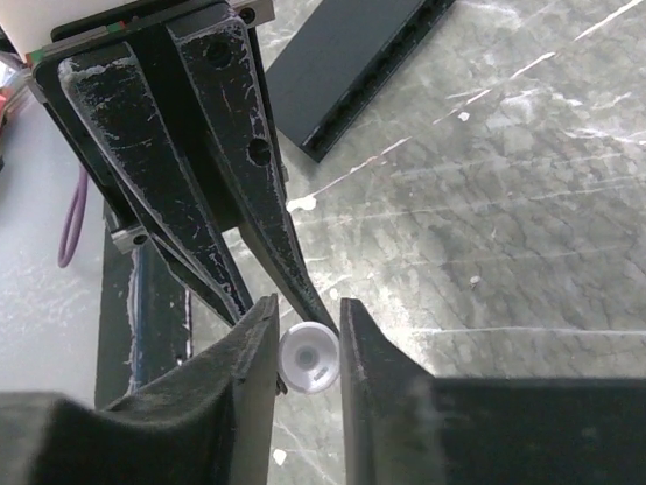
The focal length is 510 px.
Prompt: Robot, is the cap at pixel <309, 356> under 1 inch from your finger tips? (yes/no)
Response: Yes.

